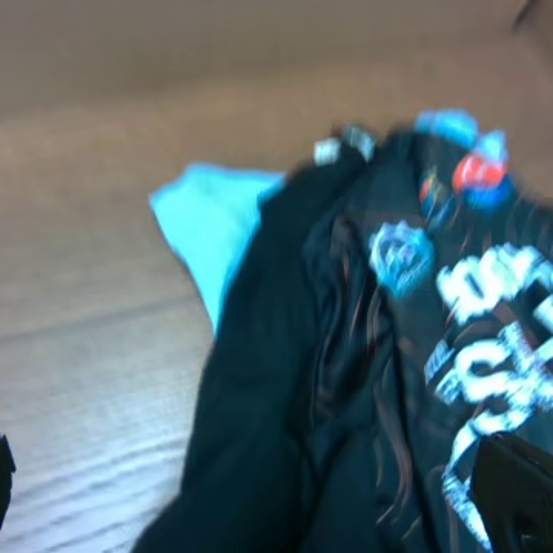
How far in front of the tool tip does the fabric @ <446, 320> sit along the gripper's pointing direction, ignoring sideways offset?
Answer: 172 mm.
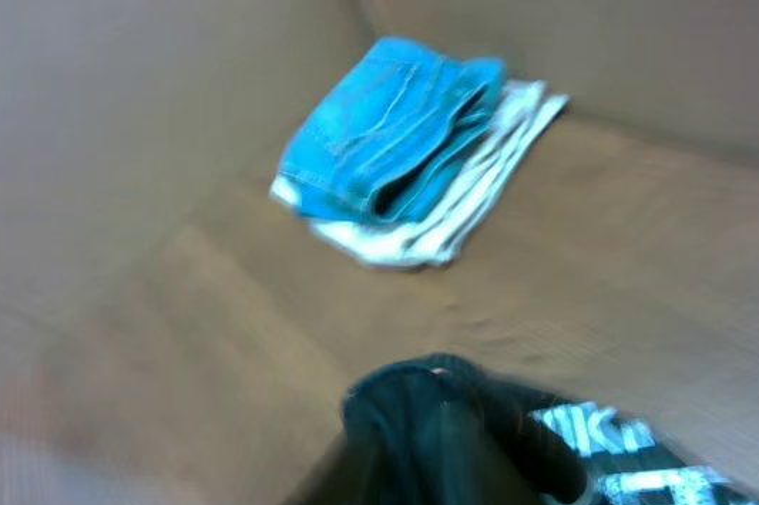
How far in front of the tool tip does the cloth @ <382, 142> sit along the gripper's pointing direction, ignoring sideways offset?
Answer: 417 mm.
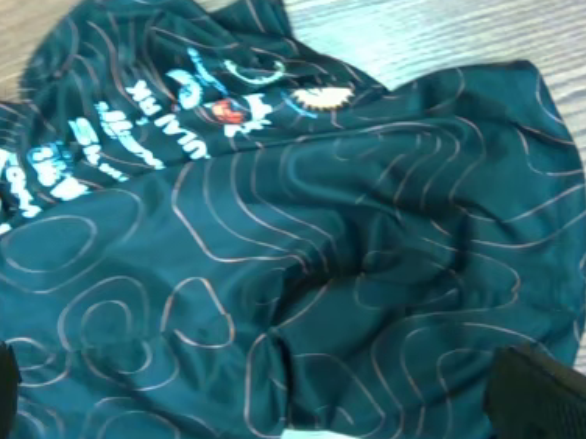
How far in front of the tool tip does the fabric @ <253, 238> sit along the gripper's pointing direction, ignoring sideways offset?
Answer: 213 mm.
